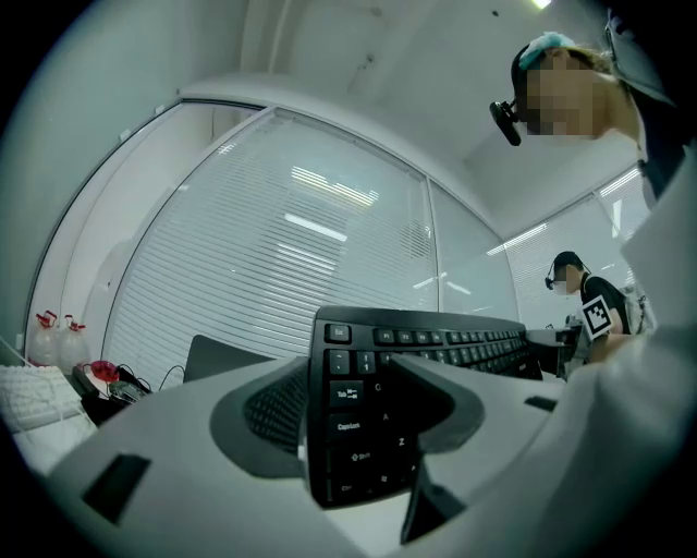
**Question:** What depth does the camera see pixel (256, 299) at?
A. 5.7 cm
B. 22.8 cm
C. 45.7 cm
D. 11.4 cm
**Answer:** C

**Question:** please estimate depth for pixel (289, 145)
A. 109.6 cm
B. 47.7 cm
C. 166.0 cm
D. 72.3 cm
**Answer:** D

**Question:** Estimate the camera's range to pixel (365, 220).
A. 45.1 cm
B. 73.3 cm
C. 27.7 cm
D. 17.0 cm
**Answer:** B

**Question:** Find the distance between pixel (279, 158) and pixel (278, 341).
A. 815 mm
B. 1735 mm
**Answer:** A

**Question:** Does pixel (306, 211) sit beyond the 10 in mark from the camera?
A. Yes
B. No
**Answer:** A

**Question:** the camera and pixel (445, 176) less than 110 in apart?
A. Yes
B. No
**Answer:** A

